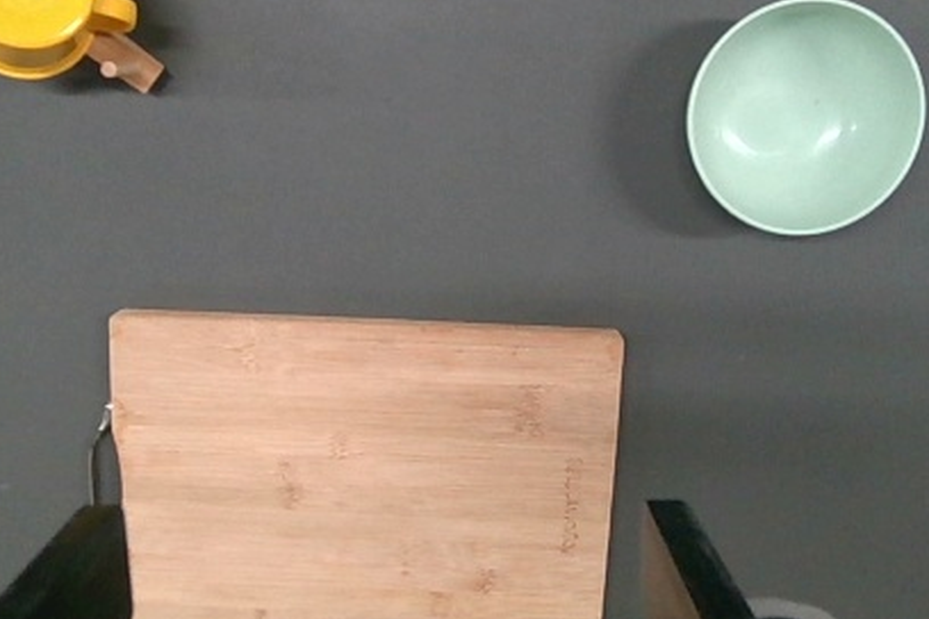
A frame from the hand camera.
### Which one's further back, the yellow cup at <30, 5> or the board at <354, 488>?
the board

